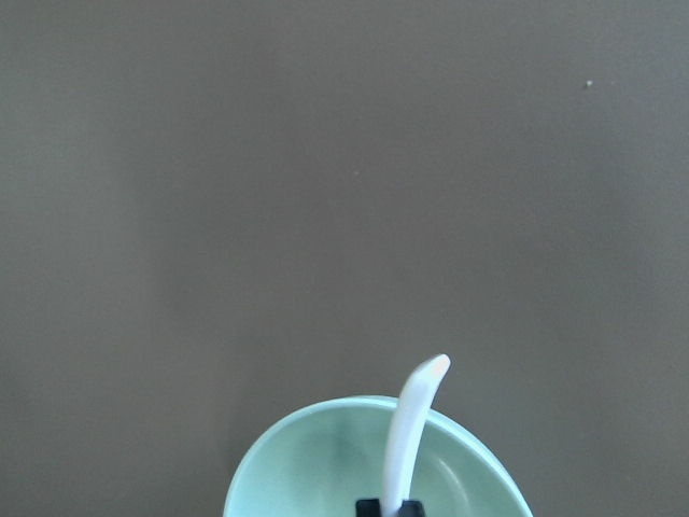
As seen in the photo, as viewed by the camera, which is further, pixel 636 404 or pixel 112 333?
pixel 112 333

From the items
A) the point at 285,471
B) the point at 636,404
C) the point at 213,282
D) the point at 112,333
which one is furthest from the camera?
the point at 112,333

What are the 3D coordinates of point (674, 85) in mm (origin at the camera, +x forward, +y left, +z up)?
(203, -135, 70)

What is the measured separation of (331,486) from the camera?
0.803 feet

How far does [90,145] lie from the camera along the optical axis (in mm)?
300

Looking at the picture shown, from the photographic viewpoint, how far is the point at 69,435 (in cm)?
30.8

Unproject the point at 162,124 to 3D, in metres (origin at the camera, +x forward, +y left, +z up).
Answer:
(0.284, 0.105, 0.076)

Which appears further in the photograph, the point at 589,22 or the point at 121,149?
the point at 121,149

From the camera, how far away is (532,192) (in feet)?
0.727

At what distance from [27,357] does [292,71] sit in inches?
9.67

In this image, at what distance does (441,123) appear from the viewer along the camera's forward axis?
23.4 centimetres

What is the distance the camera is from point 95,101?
298 millimetres

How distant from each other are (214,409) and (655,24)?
0.279m

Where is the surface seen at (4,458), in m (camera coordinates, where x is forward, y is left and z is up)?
(0.325, 0.224, -0.132)

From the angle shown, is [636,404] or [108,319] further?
[108,319]

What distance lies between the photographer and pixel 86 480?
0.997ft

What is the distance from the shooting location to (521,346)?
8.86 inches

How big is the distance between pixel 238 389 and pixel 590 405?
17.4cm

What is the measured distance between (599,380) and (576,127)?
0.110 m

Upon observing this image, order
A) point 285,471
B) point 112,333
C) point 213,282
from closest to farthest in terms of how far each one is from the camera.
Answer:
point 285,471 < point 213,282 < point 112,333

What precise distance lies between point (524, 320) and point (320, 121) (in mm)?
139

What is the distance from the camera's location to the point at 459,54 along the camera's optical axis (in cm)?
23.1

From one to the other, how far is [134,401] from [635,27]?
31.7 centimetres
